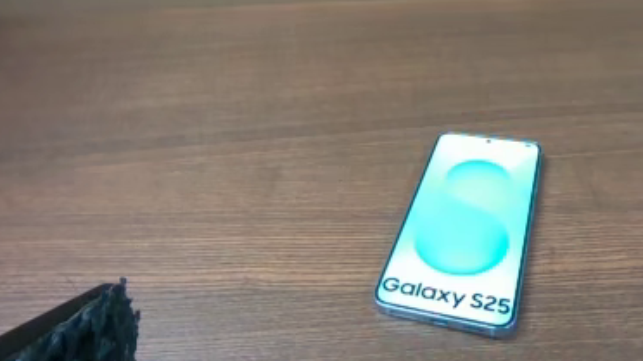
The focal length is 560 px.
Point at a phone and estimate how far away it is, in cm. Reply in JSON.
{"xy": [453, 270], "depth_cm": 28.9}
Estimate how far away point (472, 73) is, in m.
0.465
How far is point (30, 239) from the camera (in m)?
0.327
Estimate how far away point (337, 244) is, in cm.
31.2
